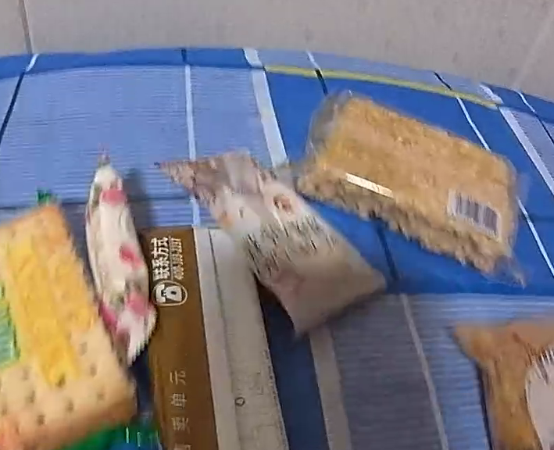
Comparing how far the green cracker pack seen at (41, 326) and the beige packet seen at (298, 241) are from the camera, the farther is the beige packet.
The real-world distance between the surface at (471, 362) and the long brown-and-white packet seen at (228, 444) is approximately 11 cm.
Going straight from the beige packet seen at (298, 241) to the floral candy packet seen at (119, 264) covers 7 cm.
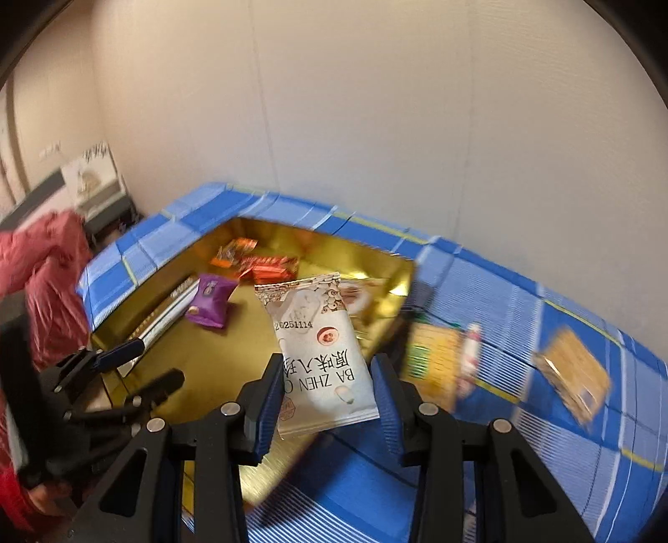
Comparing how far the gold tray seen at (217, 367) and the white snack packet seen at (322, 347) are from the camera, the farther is the gold tray.
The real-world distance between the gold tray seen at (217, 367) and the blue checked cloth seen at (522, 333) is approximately 33 cm.
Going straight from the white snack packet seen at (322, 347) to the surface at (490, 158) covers 33 cm.
